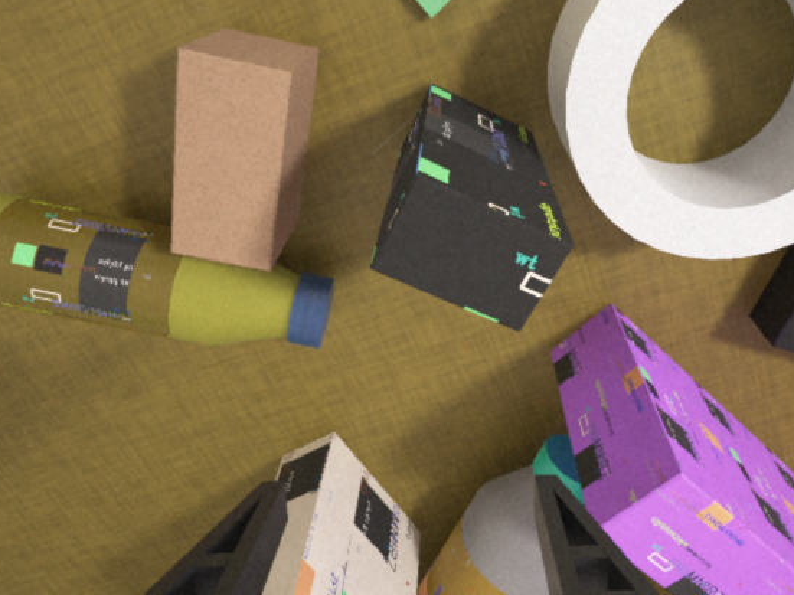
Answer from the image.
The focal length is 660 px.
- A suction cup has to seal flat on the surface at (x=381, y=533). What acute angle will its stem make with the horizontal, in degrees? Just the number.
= 0
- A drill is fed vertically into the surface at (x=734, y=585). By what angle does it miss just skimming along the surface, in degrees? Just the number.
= 90
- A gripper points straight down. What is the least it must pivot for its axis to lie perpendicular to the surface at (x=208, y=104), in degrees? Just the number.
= 0
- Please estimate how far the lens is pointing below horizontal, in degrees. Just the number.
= 60
